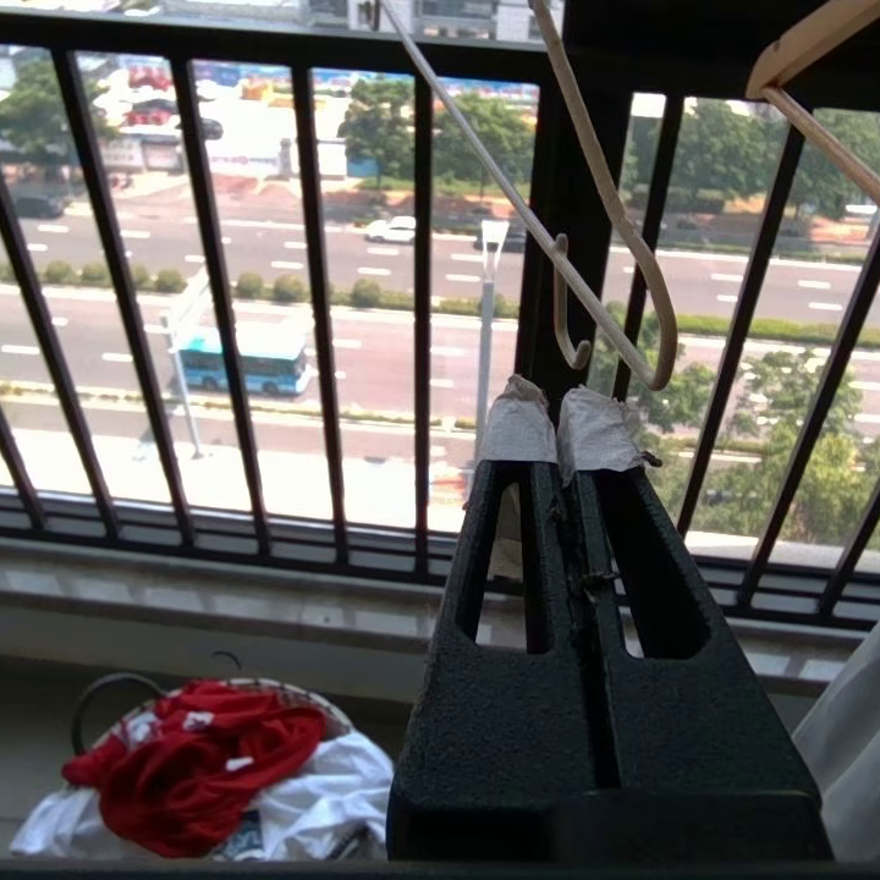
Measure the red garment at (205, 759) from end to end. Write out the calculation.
True size ≈ 16.8 cm
Edge pixels: (156, 703), (247, 806)
Size in pixels = √((247 - 156)² + (806 - 703)²) = 137 px
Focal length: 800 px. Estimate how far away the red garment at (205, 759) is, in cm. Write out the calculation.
Distance from the camera = focal length × true size / size in pixels = 800 × 16.8 / 137 = 98.1 cm
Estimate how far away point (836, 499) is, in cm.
114.8
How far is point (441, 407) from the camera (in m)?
1.102
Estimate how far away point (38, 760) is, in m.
1.333
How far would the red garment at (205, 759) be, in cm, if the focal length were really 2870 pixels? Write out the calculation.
Distance from the camera = focal length × true size / size in pixels = 2870 × 16.8 / 137 = 351.9 cm
